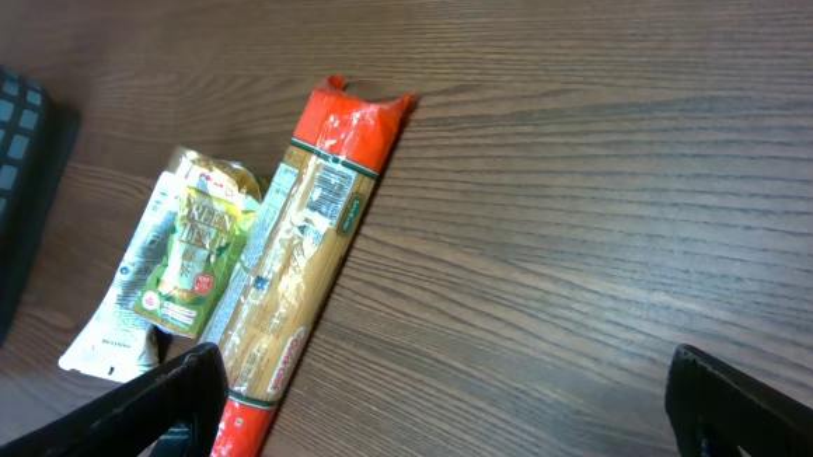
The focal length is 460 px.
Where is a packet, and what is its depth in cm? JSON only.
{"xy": [346, 128], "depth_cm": 33.1}
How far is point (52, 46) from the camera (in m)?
0.671
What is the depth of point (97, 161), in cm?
53.3
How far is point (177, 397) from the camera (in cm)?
7.8
